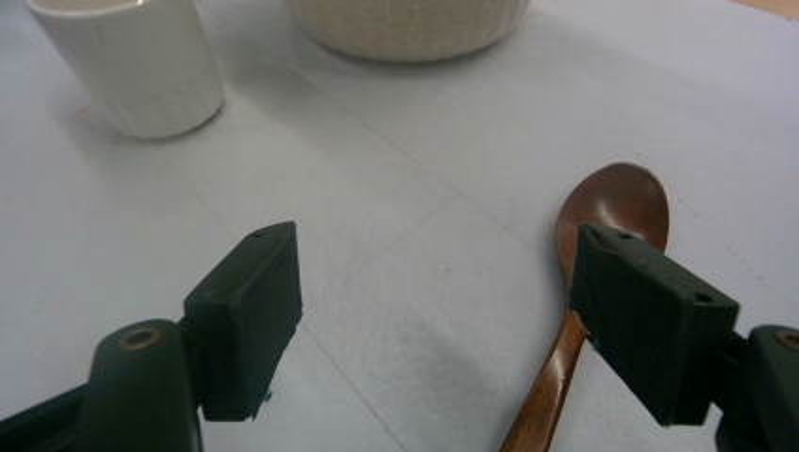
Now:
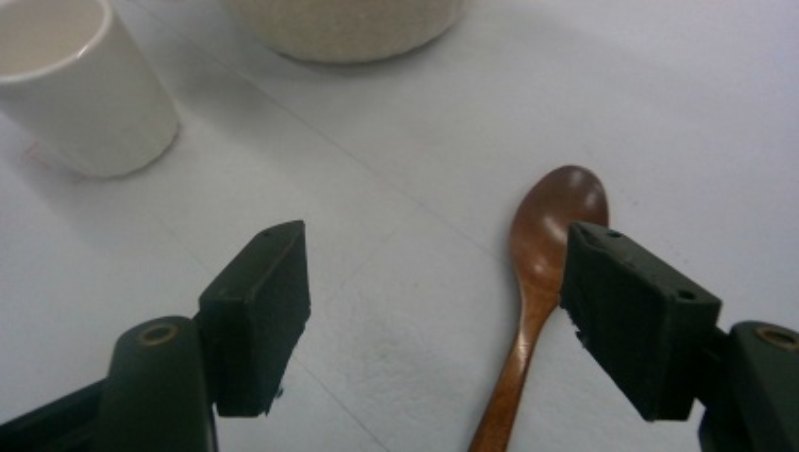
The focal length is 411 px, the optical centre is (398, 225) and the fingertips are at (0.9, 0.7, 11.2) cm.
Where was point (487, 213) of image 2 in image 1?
[529, 209]
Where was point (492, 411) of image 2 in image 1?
[528, 411]
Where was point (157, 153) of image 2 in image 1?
[198, 122]
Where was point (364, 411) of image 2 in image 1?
[378, 397]
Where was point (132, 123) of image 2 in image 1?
[178, 85]
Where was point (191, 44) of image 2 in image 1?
[248, 39]
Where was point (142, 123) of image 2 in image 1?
[188, 87]
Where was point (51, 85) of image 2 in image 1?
[107, 29]
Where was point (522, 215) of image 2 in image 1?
[569, 212]
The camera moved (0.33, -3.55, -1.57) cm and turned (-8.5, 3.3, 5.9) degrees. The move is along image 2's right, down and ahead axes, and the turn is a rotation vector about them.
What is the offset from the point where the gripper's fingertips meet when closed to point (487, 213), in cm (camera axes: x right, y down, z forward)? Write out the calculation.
Match in image 1: (529, 209)
Lens distortion: small
With the camera's turn undone = (529, 209) rotated by (8.5, -3.3, -5.9) degrees = (500, 136)
Disparity in y = 136 − 213 = -77 px
Pixels from centre = 136 − 225 = -89 px
Depth = (focal length × move down − pixels from centre × move ahead) ÷ disparity = (411 × (-3.55) − (-89) × (-1.57)) ÷ (-77) = (-1459.05 − 139.73) ÷ (-77) = -1598.78 ÷ (-77) = 20.8 cm
Right of the camera = (x − centre x) × depth ÷ focal length = (487 − 398) × 20.8 ÷ 411 = 4.5 cm
Down from the camera = (y − centre y) × depth ÷ focal length = (213 − 225) × 20.8 ÷ 411 = -0.6 cm
Offset = (right, down, depth) − fingertips = (4.5, -0.6, 20.8) − (0.9, 0.7, 11.2) = (3.6, -1.3, 9.6) cm
Between the fingers? no
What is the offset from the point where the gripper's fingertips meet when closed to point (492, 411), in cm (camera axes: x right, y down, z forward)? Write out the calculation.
Match in image 1: (528, 411)
Lens distortion: small
With the camera's turn undone = (528, 411) rotated by (8.5, -3.3, -5.9) degrees = (511, 327)
Disparity in y = 327 − 411 = -84 px
Pixels from centre = 327 − 225 = 102 px
Depth = (focal length × move down − pixels from centre × move ahead) ÷ disparity = (411 × (-3.55) − 102 × (-1.57)) ÷ (-84) = (-1459.05 − (-160.14)) ÷ (-84) = -1298.91 ÷ (-84) = 15.5 cm
Right of the camera = (x − centre x) × depth ÷ focal length = (492 − 398) × 15.5 ÷ 411 = 3.5 cm
Down from the camera = (y − centre y) × depth ÷ focal length = (411 − 225) × 15.5 ÷ 411 = 7.0 cm
Offset = (right, down, depth) − fingertips = (3.5, 7.0, 15.5) − (0.9, 0.7, 11.2) = (2.6, 6.3, 4.3) cm
Between the fingers? no
